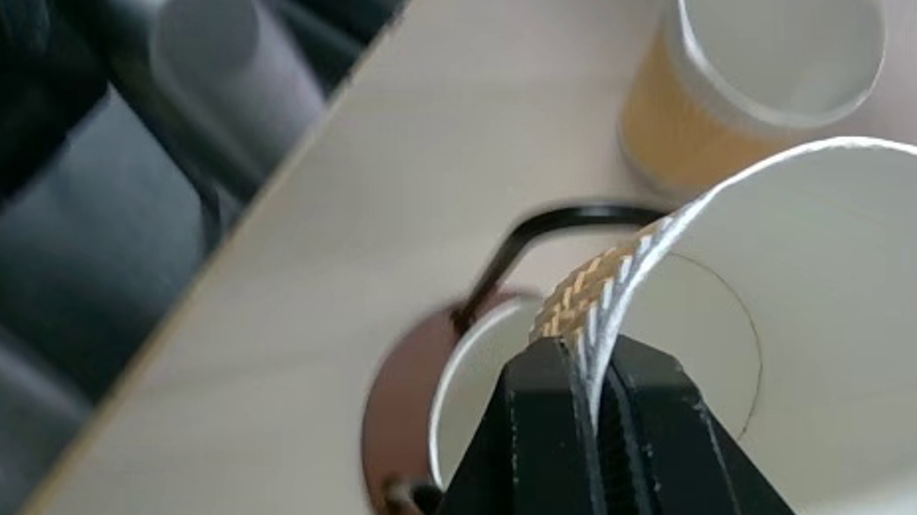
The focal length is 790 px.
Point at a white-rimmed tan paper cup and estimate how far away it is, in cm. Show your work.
Location: (803, 42)
Opposite edges: (659, 30), (851, 111)
Size in pixels = sqrt((851 - 659)**2 + (111 - 30)**2) = 208 px
True size ~ 6.7 cm
Depth = focal length * true size / size in pixels = 790 * 6.7 / 208 = 25.4 cm
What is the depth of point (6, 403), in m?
0.411
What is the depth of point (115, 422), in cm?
25.8
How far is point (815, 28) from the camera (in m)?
0.271
